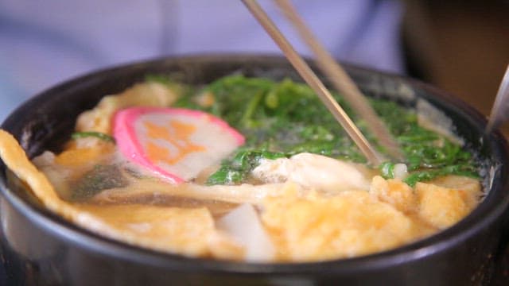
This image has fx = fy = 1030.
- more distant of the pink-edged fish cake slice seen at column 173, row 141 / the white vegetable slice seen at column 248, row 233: the pink-edged fish cake slice
